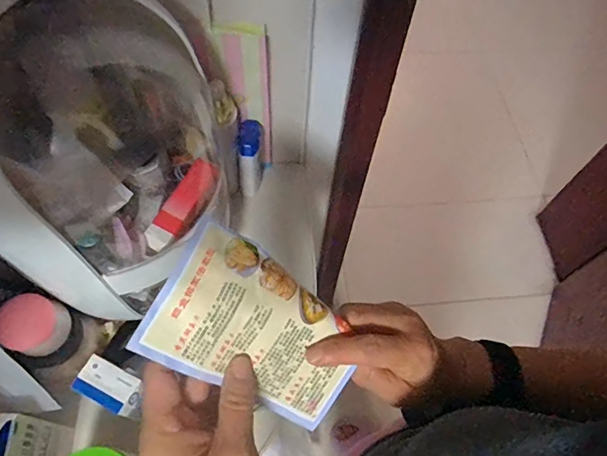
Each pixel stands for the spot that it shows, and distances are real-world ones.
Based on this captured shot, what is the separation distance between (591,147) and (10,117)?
1.697m

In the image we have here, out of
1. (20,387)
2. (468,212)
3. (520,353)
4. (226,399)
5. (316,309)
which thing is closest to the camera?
(226,399)

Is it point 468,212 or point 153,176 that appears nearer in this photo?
point 153,176

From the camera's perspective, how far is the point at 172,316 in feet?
0.835

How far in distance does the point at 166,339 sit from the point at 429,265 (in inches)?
54.35

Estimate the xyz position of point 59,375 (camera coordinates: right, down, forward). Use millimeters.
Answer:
(-279, 168, 516)

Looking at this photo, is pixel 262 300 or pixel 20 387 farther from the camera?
pixel 20 387

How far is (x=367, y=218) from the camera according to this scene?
4.938ft

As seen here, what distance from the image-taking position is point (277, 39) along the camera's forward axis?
1.723ft

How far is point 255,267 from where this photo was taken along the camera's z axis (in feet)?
0.930

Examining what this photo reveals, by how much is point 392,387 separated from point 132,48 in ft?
1.117

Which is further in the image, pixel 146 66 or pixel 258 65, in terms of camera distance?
pixel 258 65

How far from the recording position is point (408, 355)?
0.299m

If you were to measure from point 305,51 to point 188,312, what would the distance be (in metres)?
0.390

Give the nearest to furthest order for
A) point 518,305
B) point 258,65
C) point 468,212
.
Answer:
point 258,65 → point 518,305 → point 468,212

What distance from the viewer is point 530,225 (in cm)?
155.9

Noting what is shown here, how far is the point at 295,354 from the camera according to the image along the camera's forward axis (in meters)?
0.290

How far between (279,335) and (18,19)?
287 millimetres

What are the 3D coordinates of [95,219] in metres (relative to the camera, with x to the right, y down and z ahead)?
(-0.196, -0.008, 0.426)

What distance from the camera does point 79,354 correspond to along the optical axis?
1.740 ft

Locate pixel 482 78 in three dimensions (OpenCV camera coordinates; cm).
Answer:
(63.8, -53.4, 162.4)

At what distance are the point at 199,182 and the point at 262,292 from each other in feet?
0.787

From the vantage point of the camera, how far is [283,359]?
287 mm
